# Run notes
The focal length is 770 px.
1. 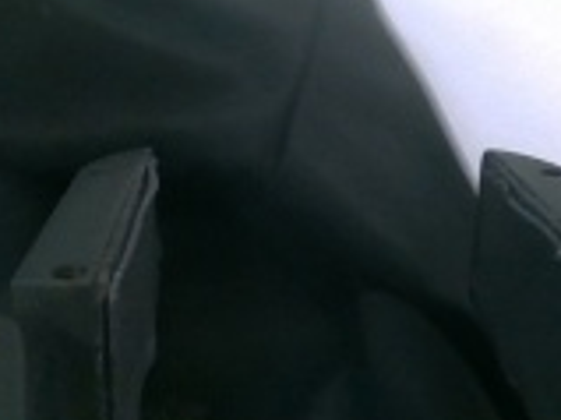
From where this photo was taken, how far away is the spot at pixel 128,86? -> Somewhere near 0.156m.
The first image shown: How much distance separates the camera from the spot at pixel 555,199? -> That's 0.091m.
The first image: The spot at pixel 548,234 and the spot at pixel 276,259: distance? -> Somewhere around 0.063m.
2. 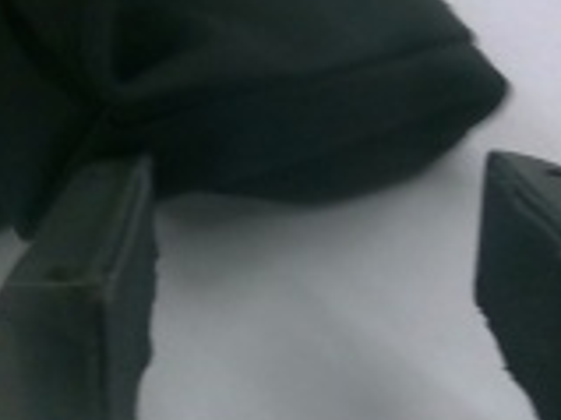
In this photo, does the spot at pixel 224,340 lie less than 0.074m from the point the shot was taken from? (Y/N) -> N
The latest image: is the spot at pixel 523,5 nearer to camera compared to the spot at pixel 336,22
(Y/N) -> N
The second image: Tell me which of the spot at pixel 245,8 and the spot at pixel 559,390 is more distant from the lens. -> Probably the spot at pixel 245,8.
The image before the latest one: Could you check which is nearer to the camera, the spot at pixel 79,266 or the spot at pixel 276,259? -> Should be the spot at pixel 79,266.
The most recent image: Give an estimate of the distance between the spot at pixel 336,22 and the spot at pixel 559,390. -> Just about 0.080m.
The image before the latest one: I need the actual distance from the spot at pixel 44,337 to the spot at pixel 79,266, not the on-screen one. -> The distance is about 0.008m.
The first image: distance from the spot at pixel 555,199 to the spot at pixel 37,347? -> 0.060m or so.
